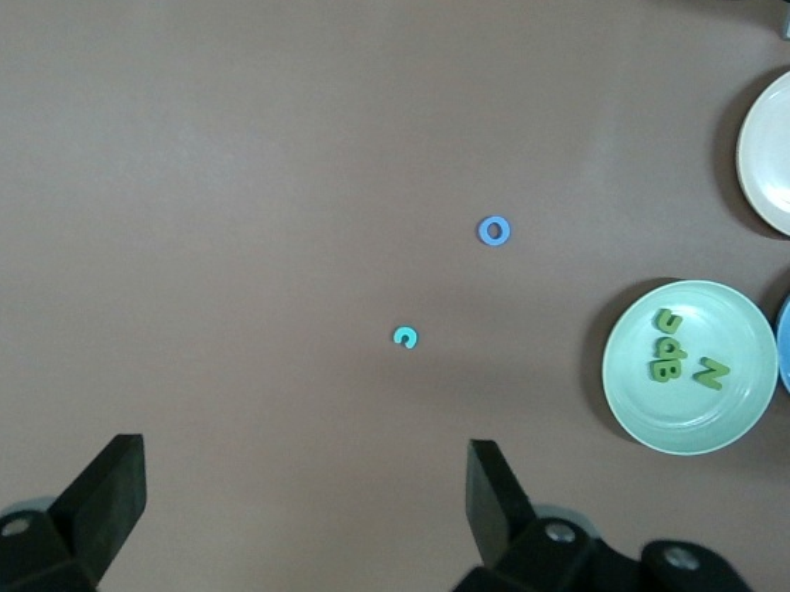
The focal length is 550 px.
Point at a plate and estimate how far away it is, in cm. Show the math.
Location: (671, 393)
Edge pixels: (690, 281), (690, 453)
Apparent span = 453 - 281 = 172 px
True span: about 19.7 cm
Distance = focal length * true span / apparent span = 550 * 19.7 / 172 = 63.0 cm
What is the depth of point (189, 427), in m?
0.623
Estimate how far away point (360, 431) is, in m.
0.627
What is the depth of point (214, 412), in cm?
62.2
